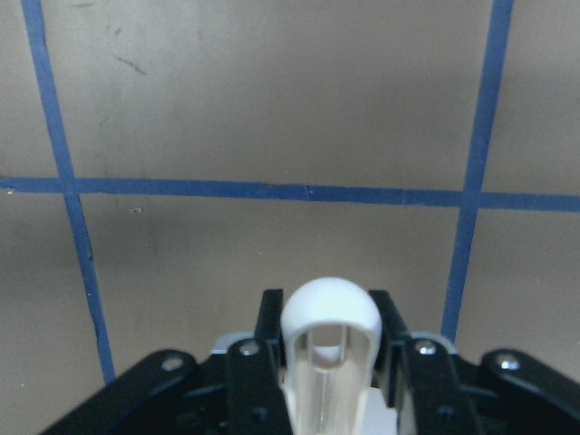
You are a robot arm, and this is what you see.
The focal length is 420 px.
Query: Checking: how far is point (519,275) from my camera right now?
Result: About 9.5 inches
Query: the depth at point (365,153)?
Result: About 9.0 inches
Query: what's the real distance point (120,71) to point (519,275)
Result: About 9.9 inches
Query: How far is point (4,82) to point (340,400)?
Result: About 9.7 inches
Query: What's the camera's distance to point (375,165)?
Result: About 9.0 inches
